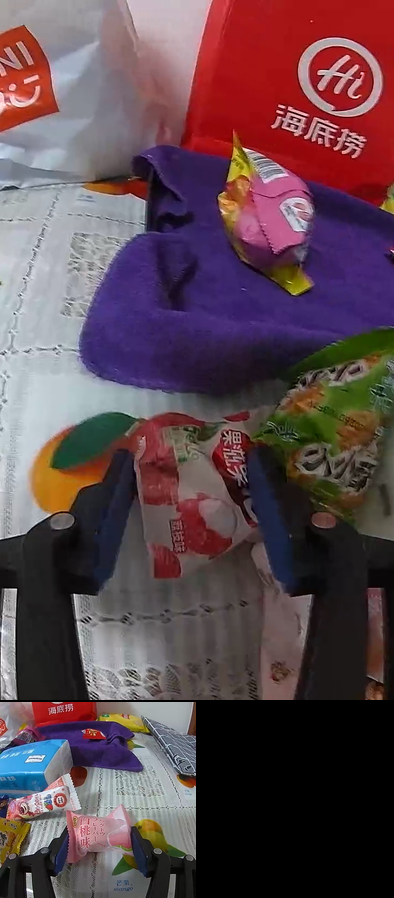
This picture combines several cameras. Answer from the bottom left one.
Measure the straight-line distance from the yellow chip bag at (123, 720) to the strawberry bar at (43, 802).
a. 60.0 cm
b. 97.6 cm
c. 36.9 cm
c
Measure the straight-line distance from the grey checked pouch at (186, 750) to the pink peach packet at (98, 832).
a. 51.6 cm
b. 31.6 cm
b
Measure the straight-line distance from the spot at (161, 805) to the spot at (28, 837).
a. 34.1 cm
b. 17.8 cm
b
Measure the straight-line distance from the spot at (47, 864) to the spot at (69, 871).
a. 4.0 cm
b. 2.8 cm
a
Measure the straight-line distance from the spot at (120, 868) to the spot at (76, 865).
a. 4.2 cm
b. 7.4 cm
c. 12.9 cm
a
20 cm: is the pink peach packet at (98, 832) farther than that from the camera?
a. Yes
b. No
b
